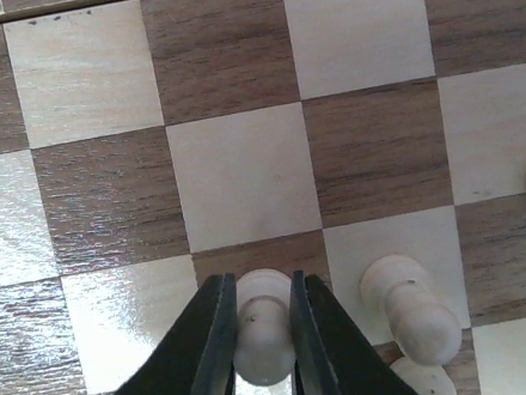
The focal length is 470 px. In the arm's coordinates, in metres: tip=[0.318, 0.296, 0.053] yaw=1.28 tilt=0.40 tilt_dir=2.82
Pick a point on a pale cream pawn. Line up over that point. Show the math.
Pale cream pawn: at (396, 291)
Spot straight below the gripper: (262, 303)
Offset right in the image ≈ 0.028 m
Offset up in the image ≈ 0.002 m
Image right, in the arm's axes = (cos(yaw), sin(yaw)) = (cos(1.28), sin(1.28)) = (0.287, 0.958)
Image up, in the arm's axes = (-sin(yaw), cos(yaw)) = (-0.958, 0.287)
Move = offset right * image right + offset up * image up = 0.028 * (0.287, 0.958) + 0.002 * (-0.958, 0.287) = (0.006, 0.027) m
Target = tip + move = (0.318, 0.296) + (0.006, 0.027) = (0.324, 0.323) m
Length of the move = sqrt(0.006^2 + 0.027^2) = 0.028 m
Lined up to begin with (within 0.02 m)? 0.028 >= 0.02, so no
